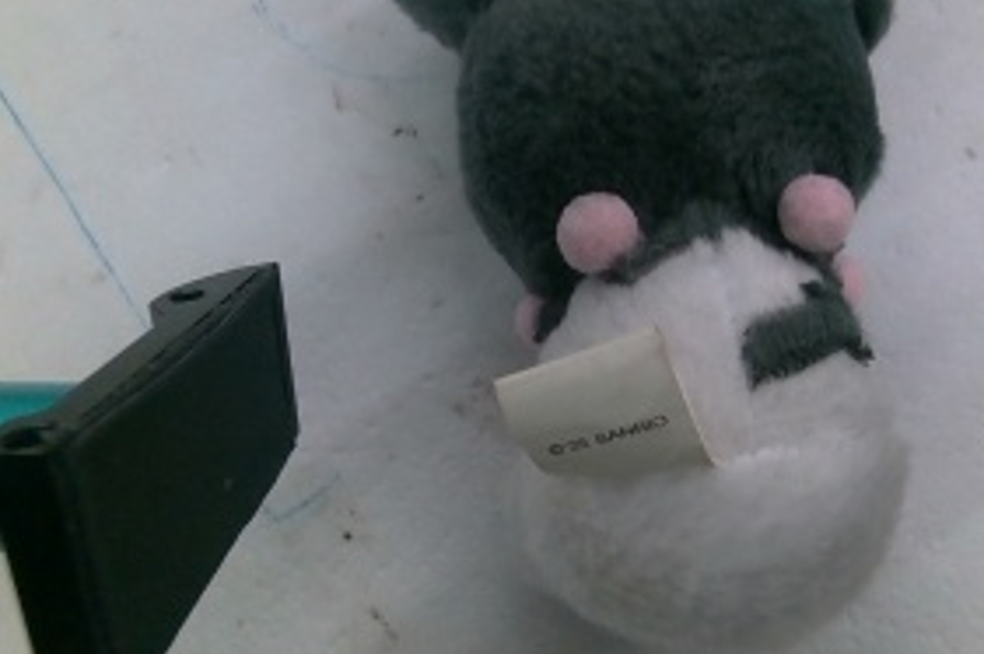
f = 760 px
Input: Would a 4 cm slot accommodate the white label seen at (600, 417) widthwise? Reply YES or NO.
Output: YES
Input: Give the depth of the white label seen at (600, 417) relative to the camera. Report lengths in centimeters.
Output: 7.7 cm
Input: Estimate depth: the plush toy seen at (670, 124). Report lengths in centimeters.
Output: 9.6 cm
